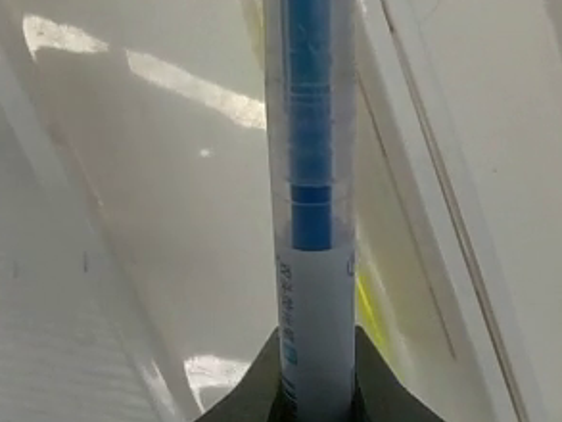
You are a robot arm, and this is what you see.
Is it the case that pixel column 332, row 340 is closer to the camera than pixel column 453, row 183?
yes

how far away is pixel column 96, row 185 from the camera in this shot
about 9.6 inches

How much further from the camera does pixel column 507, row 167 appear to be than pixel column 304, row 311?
about 7.4 inches

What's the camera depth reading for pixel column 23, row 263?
about 9.6 inches

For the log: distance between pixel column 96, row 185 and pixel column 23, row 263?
about 1.3 inches

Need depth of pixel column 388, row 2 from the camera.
about 7.8 inches

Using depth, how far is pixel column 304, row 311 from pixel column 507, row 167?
about 8.1 inches

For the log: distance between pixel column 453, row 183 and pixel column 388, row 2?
about 2.1 inches

